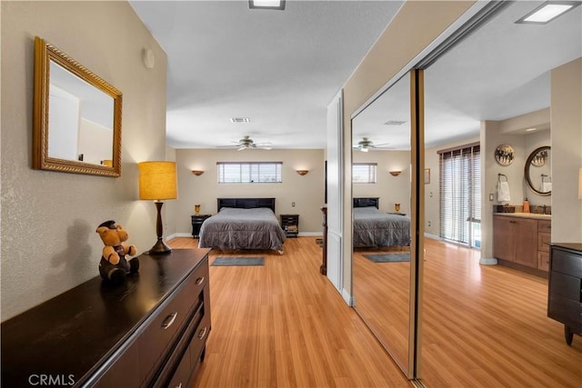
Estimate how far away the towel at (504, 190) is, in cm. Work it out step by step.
Edge pixels: (503, 181), (504, 202)
Actual size ≈ 19.4 cm
Size in pixels = √((504 - 503)² + (202 - 181)²) = 21 px
Focal length ≈ 240 px
Depth = focal length · actual size / size in pixels = 240 · 19.4 / 21 = 221.7 cm
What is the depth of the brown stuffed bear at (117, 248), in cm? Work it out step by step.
Edge pixels: (112, 219), (117, 284)
Actual size ≈ 33.6 cm
Size in pixels = √((117 - 112)² + (284 - 219)²) = 65 px
Depth = focal length · actual size / size in pixels = 240 · 33.6 / 65 = 124.1 cm
